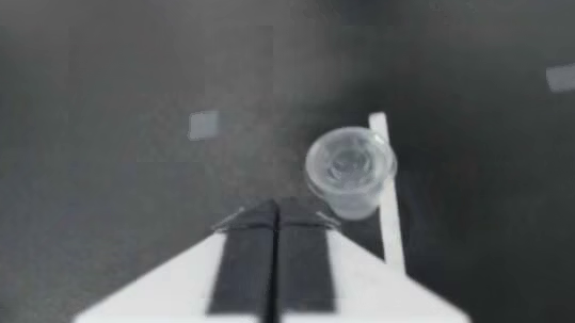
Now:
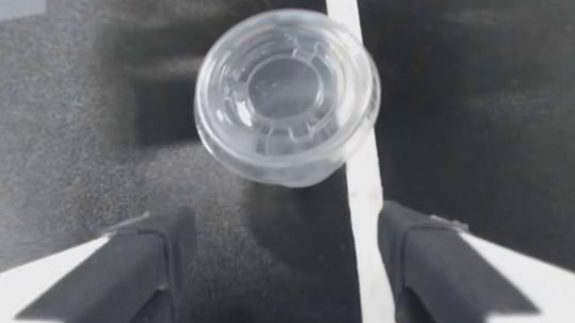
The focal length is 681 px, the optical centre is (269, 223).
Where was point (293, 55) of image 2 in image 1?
[354, 147]
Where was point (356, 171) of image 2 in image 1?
[384, 208]
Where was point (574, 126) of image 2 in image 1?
[499, 186]
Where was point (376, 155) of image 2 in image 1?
[395, 200]
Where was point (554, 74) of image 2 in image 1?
[489, 163]
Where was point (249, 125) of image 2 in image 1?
[331, 176]
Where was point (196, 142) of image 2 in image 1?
[299, 195]
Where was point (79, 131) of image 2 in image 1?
[235, 190]
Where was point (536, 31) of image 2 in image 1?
[480, 143]
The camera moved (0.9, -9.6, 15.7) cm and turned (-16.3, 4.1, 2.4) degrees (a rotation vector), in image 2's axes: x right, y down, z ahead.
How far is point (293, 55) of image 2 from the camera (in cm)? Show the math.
Same point in image 1: (354, 147)
Lens distortion: small
With the camera's turn undone = (354, 147) rotated by (16.3, -4.1, -2.4) degrees = (301, -63)
Disparity in y = -63 - 55 = -118 px
Pixels from centre = -63 - 223 = -286 px
Depth = (focal length · move down - pixels from centre · move ahead) / disparity = (681 · (-9.6) - (-286) · 15.7) / (-118) = (-6537.6 - (-4490.2)) / (-118) = -2047.4 / (-118) = 17.4 cm
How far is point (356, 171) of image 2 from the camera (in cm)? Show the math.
Same point in image 1: (384, 208)
Lens distortion: small
With the camera's turn undone = (384, 208) rotated by (16.3, -4.1, -2.4) degrees = (334, 5)
Disparity in y = 5 - 171 = -166 px
Pixels from centre = 5 - 223 = -218 px
Depth = (focal length · move down - pixels from centre · move ahead) / disparity = (681 · (-9.6) - (-218) · 15.7) / (-166) = (-6537.6 - (-3422.6)) / (-166) = -3115 / (-166) = 18.8 cm
